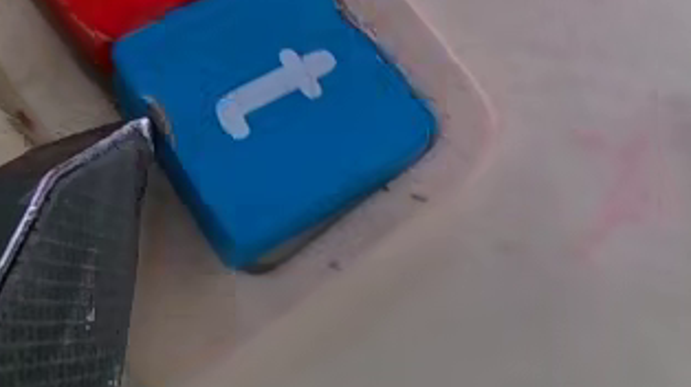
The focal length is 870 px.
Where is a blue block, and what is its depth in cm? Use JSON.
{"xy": [284, 115], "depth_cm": 10.5}
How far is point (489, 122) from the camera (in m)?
0.122
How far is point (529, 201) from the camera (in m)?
0.118
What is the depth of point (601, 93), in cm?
12.6
